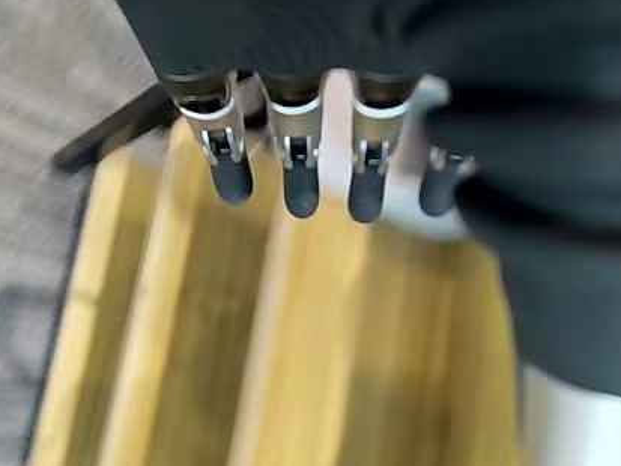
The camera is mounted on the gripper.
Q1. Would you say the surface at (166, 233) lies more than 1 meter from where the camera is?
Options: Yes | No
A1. No

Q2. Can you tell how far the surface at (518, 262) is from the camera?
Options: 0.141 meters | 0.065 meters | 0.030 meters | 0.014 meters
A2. 0.065 meters

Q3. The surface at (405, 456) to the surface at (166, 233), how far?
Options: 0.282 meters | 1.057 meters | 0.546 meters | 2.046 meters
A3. 0.282 meters

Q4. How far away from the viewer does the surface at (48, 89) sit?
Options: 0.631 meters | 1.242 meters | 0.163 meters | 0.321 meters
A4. 0.631 meters

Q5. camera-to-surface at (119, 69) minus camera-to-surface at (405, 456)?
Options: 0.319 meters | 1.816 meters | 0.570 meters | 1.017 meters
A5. 0.319 meters

